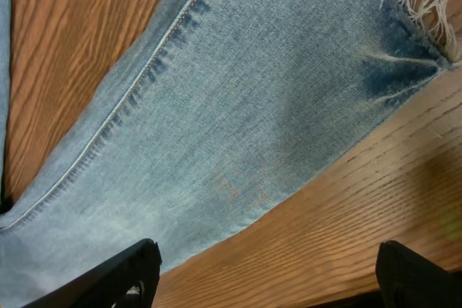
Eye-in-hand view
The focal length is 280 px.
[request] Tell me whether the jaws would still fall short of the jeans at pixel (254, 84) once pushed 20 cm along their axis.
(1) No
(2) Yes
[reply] (1)
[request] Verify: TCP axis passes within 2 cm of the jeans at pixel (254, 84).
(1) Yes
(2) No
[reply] (2)
